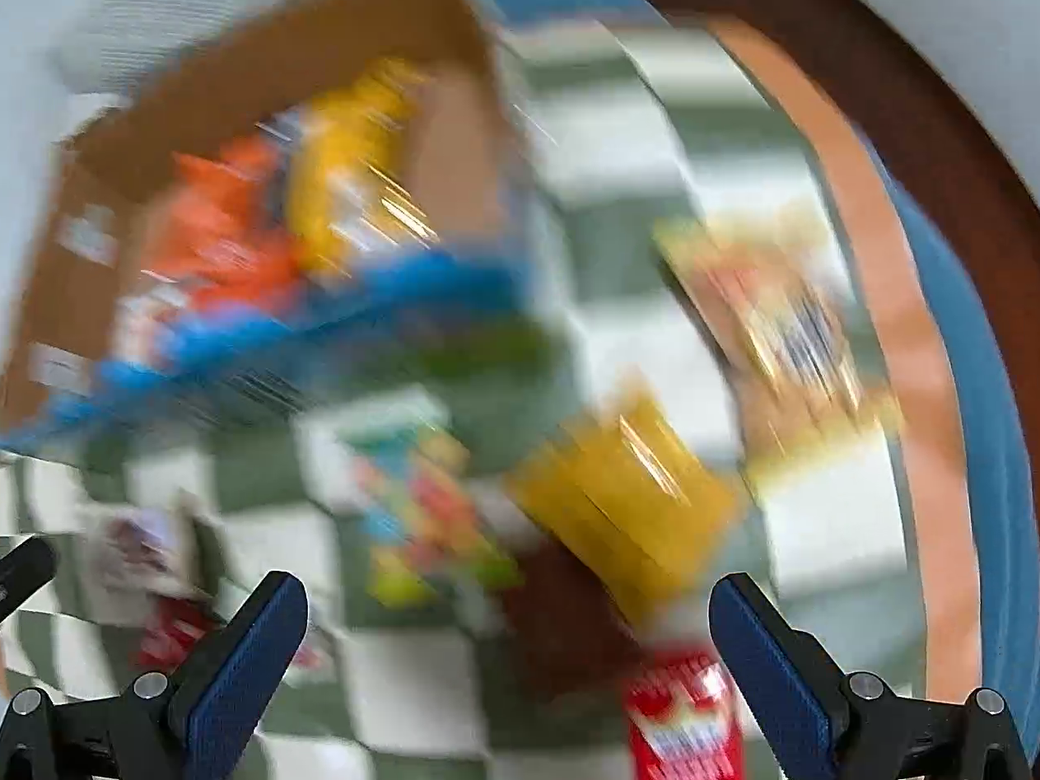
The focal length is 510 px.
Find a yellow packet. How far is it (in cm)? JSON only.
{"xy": [616, 492], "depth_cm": 22.1}
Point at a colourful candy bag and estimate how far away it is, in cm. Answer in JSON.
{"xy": [426, 517], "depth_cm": 24.9}
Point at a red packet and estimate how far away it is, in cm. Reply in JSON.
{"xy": [687, 763], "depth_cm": 19.8}
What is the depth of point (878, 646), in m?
0.19
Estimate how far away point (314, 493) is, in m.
0.26
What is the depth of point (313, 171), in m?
0.25
